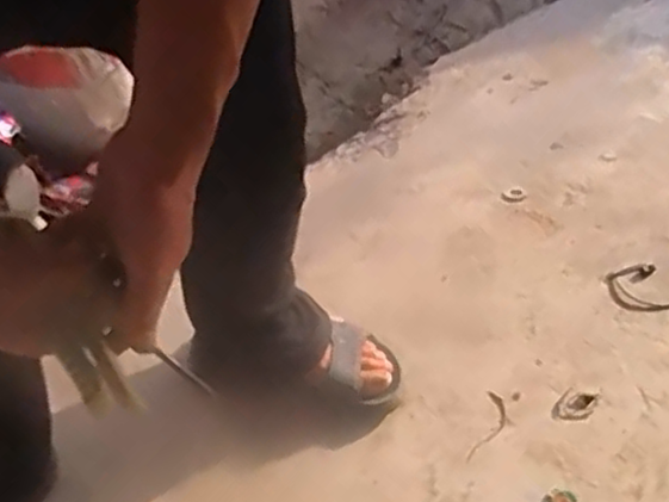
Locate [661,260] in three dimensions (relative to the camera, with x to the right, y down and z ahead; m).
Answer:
(0.453, 0.016, 1.158)

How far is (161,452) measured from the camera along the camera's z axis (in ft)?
3.39

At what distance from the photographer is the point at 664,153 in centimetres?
129.4

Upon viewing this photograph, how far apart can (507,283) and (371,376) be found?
25.1 cm

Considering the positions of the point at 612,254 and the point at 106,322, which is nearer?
the point at 106,322

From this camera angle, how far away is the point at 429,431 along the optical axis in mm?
1036

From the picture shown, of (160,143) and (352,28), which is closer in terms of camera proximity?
(160,143)

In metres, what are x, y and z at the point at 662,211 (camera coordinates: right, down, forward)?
(0.470, -0.053, 1.208)

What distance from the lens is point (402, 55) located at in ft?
5.85

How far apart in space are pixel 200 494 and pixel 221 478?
3.1cm

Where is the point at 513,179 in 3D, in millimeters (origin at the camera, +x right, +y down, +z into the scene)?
(269, -103, 1276)

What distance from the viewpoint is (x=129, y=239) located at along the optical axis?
557 millimetres

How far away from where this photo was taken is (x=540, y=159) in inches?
51.08

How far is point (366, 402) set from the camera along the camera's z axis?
1.04 metres

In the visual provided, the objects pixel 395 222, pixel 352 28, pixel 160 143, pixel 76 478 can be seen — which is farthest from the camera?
pixel 352 28

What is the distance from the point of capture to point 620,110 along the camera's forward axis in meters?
1.35

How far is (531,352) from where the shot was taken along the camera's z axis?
1.09 meters

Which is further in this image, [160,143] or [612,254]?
[612,254]

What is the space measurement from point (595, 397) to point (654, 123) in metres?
0.52

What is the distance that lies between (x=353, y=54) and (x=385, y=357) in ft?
2.98

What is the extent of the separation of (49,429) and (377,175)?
0.64 meters

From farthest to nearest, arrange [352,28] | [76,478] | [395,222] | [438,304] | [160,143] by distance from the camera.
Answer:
[352,28] > [395,222] > [438,304] > [76,478] > [160,143]

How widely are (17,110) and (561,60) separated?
915 millimetres
